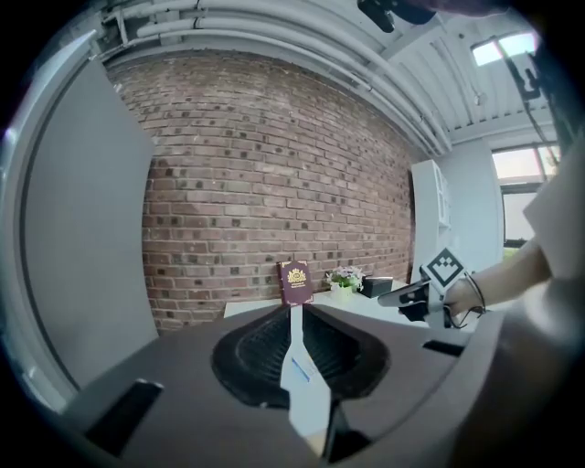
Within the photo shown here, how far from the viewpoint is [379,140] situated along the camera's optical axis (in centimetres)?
104.2

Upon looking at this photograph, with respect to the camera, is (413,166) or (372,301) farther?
(413,166)

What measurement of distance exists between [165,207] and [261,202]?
18.42 inches

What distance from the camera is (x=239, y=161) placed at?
62.0 centimetres

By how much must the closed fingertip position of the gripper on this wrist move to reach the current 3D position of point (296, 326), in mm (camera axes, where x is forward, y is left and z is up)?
(364, -6, -306)

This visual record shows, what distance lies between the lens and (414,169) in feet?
3.752

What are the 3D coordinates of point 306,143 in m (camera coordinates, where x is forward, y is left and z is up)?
(0.755, -0.083, 0.552)

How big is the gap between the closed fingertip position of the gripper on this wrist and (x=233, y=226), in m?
0.599

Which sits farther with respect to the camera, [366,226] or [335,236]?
[366,226]

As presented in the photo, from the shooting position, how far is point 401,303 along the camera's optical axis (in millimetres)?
217

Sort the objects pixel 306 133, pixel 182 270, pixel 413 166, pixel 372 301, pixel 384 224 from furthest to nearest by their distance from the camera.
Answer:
1. pixel 413 166
2. pixel 384 224
3. pixel 306 133
4. pixel 372 301
5. pixel 182 270

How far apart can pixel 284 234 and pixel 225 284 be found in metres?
0.394

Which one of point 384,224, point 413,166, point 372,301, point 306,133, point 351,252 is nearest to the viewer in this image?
point 372,301

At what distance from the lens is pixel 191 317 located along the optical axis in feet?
1.784

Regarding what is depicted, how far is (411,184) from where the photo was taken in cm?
127.2

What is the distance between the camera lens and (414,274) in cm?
115.3

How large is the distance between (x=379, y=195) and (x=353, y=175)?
12.89 inches

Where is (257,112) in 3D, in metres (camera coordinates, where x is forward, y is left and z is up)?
(0.636, 0.208, 0.705)

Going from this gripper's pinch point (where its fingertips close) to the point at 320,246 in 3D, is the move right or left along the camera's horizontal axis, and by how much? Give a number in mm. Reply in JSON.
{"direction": "right", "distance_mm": 154}

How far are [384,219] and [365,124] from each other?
2.886ft

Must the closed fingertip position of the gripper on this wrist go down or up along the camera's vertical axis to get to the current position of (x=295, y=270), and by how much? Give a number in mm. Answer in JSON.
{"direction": "down", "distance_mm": 130}

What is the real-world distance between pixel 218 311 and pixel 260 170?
2.479ft

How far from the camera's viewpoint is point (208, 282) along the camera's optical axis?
583 mm

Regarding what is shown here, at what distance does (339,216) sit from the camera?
0.852 m

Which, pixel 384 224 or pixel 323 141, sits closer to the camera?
pixel 323 141

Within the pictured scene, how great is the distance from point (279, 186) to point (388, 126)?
1.539 m

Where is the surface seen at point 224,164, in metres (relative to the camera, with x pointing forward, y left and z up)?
(0.594, 0.337, 0.344)
